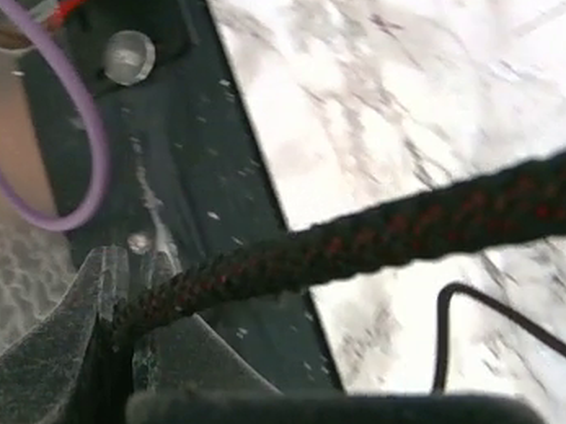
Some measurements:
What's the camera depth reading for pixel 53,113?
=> 0.398 m.
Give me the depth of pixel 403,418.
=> 0.035 m.
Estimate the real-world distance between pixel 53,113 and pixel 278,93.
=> 0.139 m.
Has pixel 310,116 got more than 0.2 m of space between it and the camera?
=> Yes.
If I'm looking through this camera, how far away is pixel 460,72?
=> 0.322 m.
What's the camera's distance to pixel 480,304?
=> 0.319 m.
